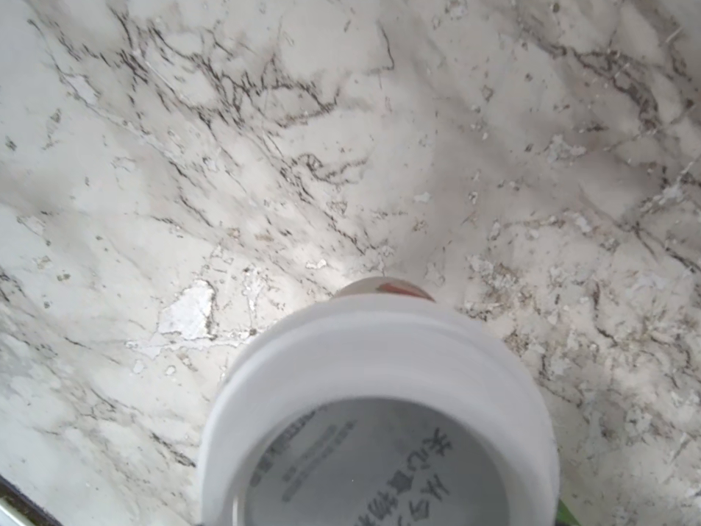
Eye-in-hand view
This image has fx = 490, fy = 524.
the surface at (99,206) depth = 215 millimetres
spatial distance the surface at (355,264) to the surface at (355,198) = 25 millimetres
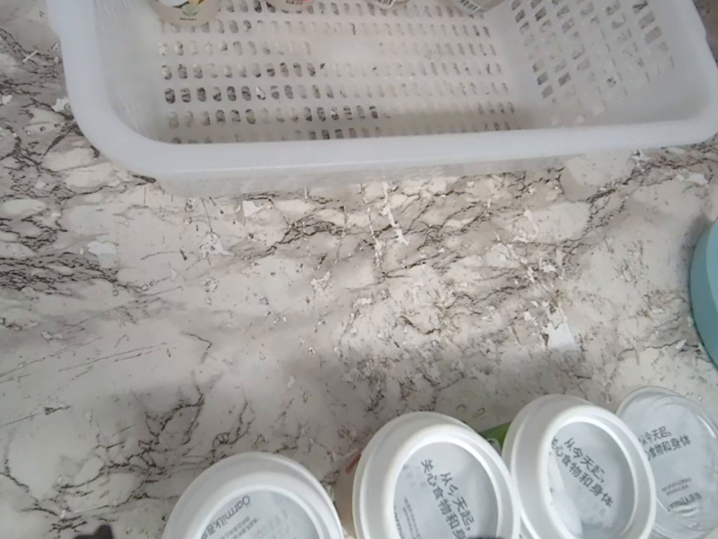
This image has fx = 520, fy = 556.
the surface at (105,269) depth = 265 millimetres
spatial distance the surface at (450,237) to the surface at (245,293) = 143 millimetres
